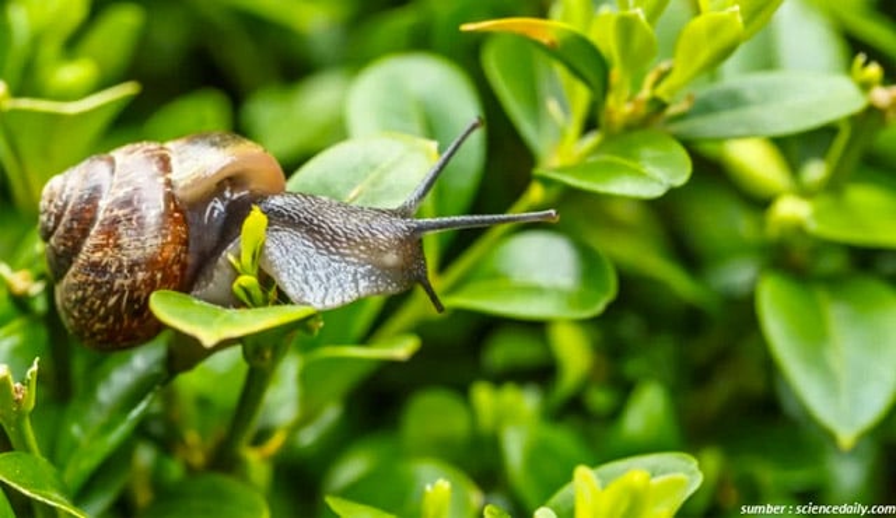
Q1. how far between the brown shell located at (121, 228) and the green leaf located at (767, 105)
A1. About 7.9 cm, straight-line.

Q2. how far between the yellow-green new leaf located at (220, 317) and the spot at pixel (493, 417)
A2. About 7.0 cm, straight-line.

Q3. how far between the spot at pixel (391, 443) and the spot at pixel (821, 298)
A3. About 6.1 cm, straight-line.

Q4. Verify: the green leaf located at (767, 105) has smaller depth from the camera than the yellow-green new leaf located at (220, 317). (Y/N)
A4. N

